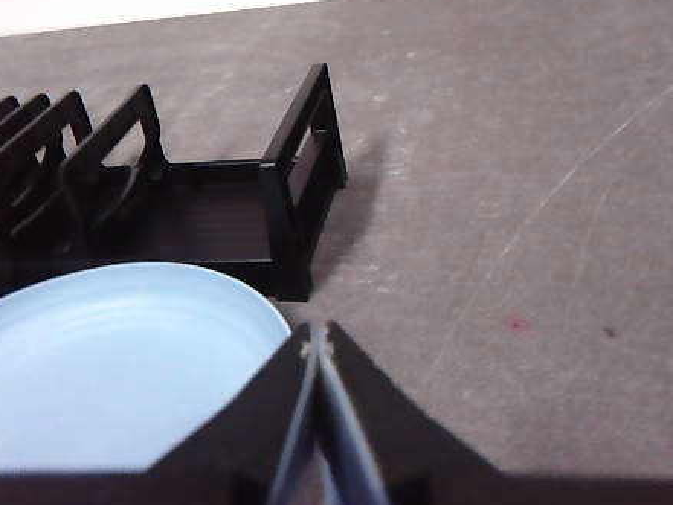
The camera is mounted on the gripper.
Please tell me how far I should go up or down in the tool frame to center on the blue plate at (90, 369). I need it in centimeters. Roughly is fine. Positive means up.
-12
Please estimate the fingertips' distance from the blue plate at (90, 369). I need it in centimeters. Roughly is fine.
22
